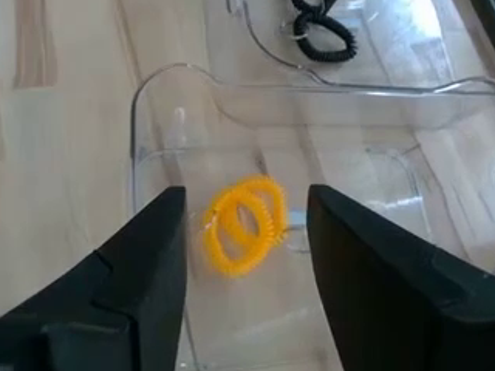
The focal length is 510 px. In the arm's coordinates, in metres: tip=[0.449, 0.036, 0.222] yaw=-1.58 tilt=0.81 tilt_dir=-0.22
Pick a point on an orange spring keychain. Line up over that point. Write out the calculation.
Orange spring keychain: pixel (245, 224)
Going straight down, the gripper lands at: (150, 304)
Error right in the image ≈ 0.061 m
Error up in the image ≈ 0.052 m
Image right, in the arm's axes = (cos(yaw), sin(yaw)) = (cos(-1.58), sin(-1.58)) = (-0.009, -1.000)
Image up, in the arm's axes = (-sin(yaw), cos(yaw)) = (1.000, -0.009)
Move = error right × image right + error up × image up = 0.061 × (-0.009, -1.000) + 0.052 × (1.000, -0.009) = (0.051, -0.061) m
New position = tip + move = (0.449, 0.036) + (0.051, -0.061) = (0.500, -0.025) m
Distance to move = √(0.051² + (-0.061)²) = 0.080 m
Lined up before the move (within 0.02 m)? 0.080 ≥ 0.02, so no
